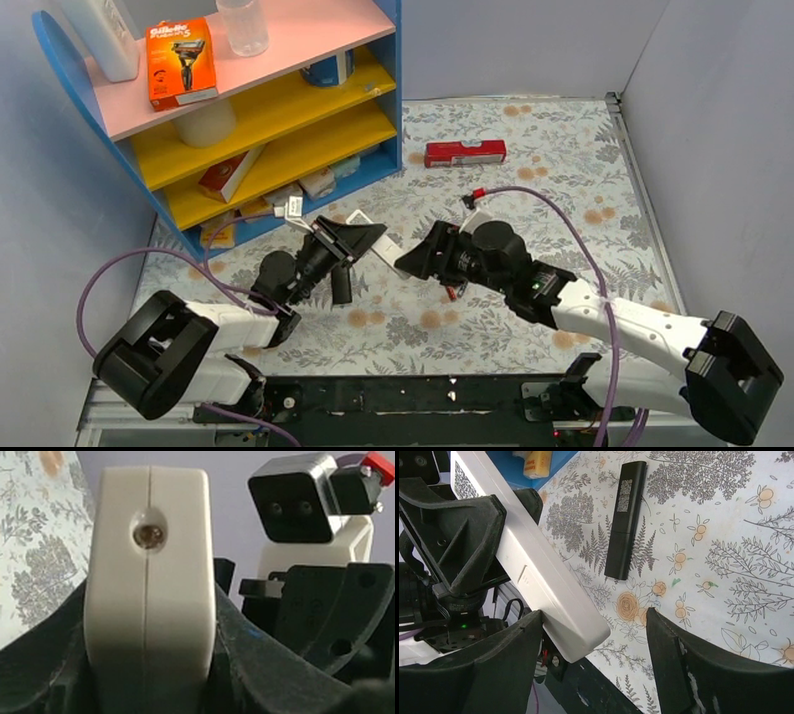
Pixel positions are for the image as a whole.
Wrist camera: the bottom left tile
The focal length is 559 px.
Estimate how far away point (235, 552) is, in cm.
76.5
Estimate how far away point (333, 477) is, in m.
0.26
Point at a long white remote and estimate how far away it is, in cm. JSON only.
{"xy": [148, 643], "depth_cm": 8.3}
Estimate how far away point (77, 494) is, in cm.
70.0
